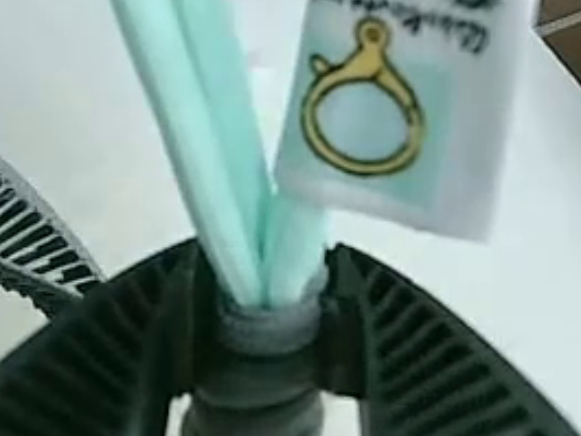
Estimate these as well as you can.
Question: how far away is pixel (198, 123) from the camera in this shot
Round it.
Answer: Pixel (198, 123) sits about 0.12 m away.

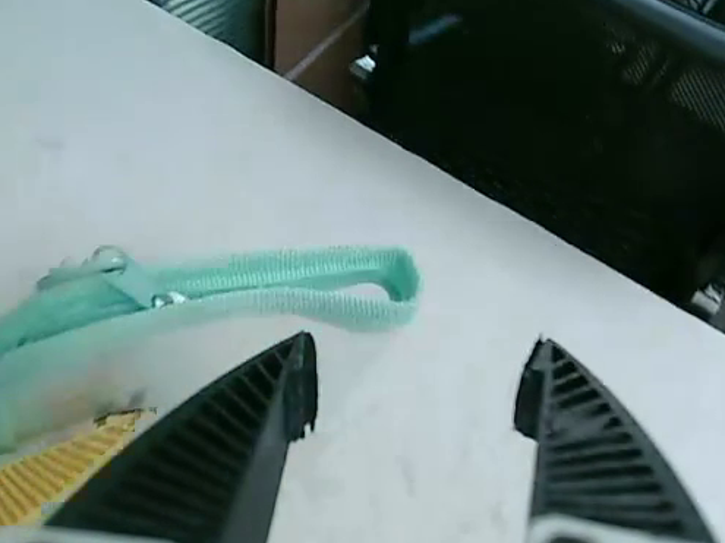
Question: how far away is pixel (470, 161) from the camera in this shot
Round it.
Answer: Pixel (470, 161) sits about 0.78 m away.

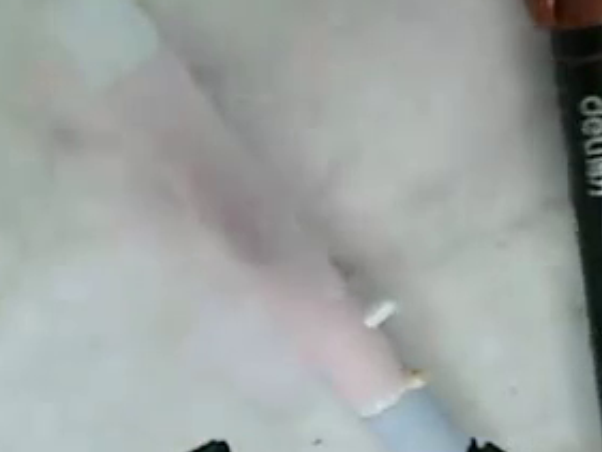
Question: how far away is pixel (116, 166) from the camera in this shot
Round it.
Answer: Pixel (116, 166) sits about 0.17 m away.

